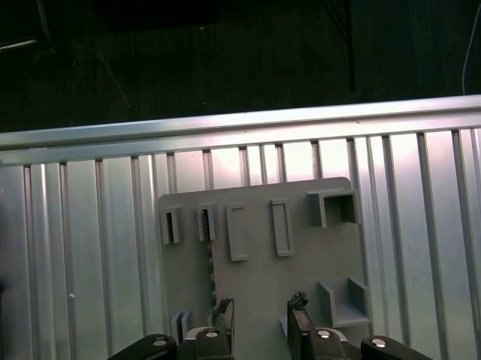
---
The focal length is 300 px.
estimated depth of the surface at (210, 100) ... 44.0 inches
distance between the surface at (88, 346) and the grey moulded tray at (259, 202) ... 9.5 inches
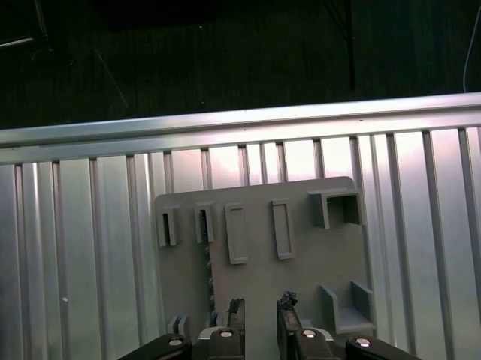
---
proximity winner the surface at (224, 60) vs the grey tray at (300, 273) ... the grey tray at (300, 273)
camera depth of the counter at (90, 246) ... 12.1 inches
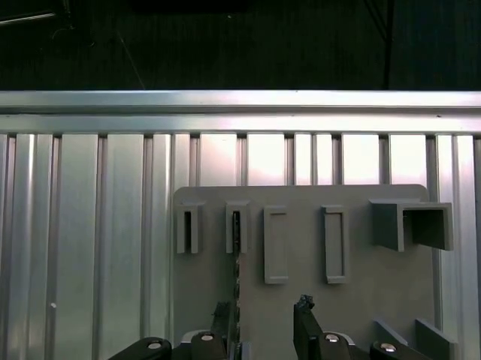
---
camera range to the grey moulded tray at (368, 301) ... 9.3 inches
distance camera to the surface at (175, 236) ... 9.6 inches
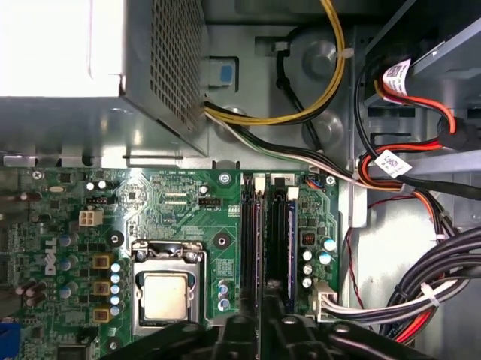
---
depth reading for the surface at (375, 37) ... 7.7 inches
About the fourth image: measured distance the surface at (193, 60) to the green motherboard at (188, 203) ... 3.7 inches
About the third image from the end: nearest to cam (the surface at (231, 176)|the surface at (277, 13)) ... the surface at (231, 176)
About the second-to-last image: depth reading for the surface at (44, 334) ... 9.6 inches
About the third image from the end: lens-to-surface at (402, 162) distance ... 12.4 inches
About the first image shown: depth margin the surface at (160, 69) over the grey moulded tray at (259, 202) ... 31.8 inches
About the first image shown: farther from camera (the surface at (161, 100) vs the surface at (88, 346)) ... the surface at (161, 100)
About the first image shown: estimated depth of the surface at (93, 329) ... 12.5 inches
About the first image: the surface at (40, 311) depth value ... 12.5 inches
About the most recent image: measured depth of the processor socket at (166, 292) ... 7.9 inches
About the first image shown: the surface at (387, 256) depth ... 12.8 inches
